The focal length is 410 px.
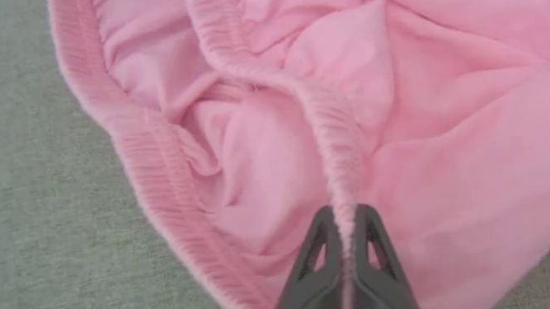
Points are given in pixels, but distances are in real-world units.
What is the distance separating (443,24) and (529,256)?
85 mm

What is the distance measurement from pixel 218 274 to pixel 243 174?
3.2cm

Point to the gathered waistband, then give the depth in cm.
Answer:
(223, 29), 14.9 cm

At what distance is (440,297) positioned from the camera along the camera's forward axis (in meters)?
0.109

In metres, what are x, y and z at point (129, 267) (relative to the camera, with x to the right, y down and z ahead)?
(-0.050, 0.040, 0.156)

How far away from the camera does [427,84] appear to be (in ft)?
0.461

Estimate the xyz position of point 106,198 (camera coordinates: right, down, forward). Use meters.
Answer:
(-0.061, 0.016, 0.166)

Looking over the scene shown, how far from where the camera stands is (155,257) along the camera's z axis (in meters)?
0.156

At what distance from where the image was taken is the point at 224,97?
0.495 ft

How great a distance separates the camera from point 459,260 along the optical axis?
11.0 cm

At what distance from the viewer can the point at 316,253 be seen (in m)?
0.088

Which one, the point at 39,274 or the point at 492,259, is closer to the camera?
the point at 492,259

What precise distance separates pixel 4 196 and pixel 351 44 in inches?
5.57

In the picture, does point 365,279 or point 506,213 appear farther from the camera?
point 506,213

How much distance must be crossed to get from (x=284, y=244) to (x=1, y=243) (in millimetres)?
108

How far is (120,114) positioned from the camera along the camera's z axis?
0.498 ft

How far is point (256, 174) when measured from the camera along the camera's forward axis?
0.134m

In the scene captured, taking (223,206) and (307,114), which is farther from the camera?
(223,206)
